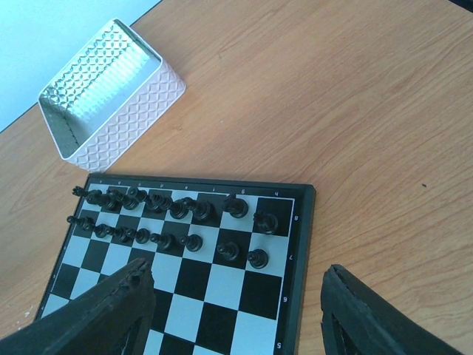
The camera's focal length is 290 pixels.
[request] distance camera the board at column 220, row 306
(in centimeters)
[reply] About 23.4 cm
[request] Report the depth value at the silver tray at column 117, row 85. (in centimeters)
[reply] About 43.8 cm
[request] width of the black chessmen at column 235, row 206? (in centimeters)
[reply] About 1.6 cm
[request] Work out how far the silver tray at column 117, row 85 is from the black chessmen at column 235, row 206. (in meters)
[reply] About 0.312 m
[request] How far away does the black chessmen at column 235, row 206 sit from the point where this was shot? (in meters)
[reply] About 0.245 m
